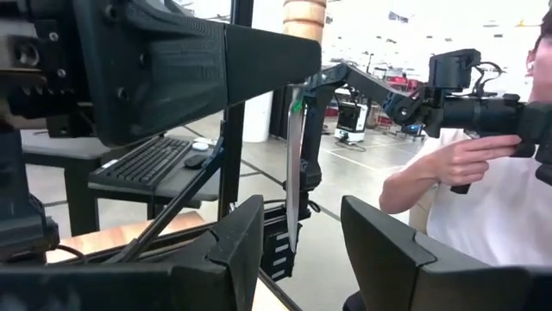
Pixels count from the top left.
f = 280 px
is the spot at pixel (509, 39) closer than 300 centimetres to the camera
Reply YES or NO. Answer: NO
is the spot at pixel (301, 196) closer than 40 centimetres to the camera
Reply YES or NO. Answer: NO
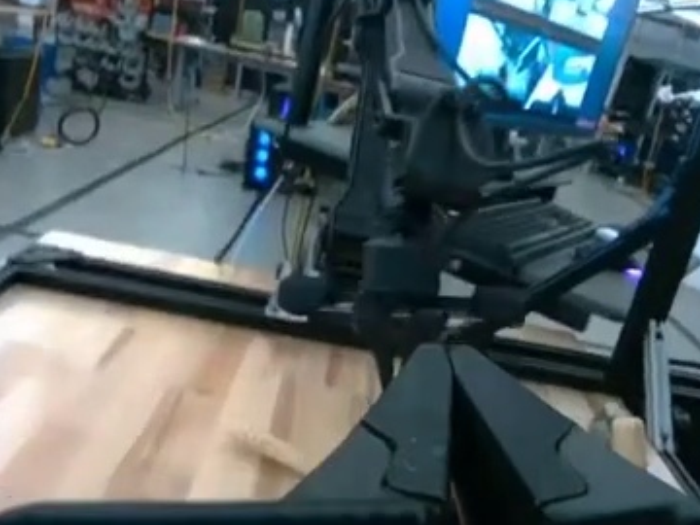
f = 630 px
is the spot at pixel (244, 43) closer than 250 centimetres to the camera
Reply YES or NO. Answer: NO
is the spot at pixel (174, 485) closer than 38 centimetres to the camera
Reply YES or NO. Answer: NO
